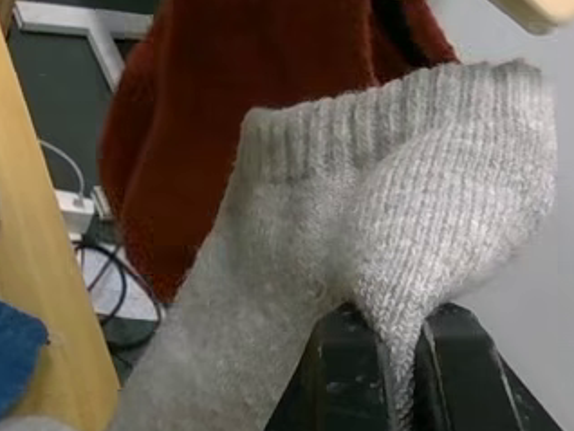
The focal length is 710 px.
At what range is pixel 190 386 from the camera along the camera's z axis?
129 millimetres

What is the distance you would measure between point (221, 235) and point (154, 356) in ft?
0.094

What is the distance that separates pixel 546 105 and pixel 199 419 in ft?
0.260

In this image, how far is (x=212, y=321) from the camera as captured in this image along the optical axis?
129 mm

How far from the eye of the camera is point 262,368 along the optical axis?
117 mm

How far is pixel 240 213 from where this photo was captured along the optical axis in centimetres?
12.9

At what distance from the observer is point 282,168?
0.121 metres

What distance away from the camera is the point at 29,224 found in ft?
1.010

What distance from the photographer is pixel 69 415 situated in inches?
10.36

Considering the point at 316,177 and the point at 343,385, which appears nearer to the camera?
the point at 343,385

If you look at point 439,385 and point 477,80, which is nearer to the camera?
point 439,385

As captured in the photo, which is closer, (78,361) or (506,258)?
(506,258)

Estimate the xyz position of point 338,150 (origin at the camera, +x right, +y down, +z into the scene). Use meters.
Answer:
(0.008, -0.010, 0.114)

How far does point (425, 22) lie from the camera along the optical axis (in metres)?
0.180

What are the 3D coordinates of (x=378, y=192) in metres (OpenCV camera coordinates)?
(0.013, -0.003, 0.100)

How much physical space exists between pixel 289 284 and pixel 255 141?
0.090 ft

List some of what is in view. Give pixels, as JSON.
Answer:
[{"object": "red sock", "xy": [255, 47]}]

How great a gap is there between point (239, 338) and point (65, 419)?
16.6 centimetres
